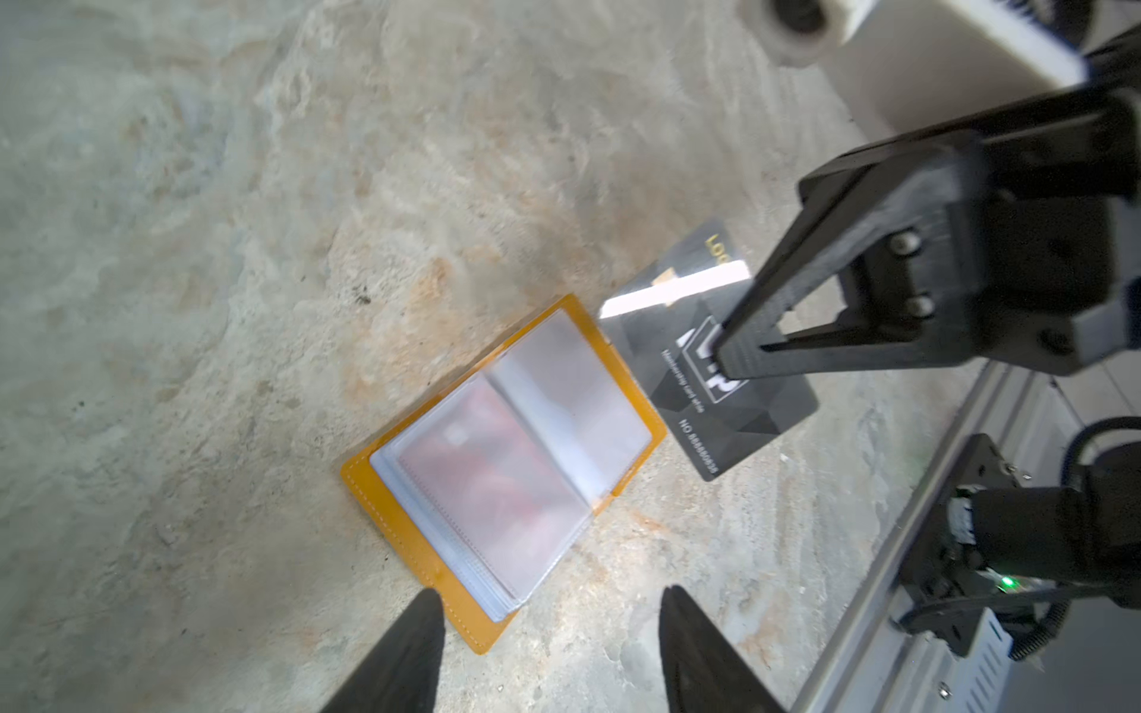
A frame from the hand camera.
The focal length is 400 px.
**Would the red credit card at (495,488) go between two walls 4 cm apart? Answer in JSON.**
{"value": false}

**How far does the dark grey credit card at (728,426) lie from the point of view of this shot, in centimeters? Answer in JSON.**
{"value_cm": 16.2}

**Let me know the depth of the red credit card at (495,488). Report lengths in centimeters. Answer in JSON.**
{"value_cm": 19.9}

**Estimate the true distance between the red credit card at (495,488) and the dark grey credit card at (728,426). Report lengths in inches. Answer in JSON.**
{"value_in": 4.4}

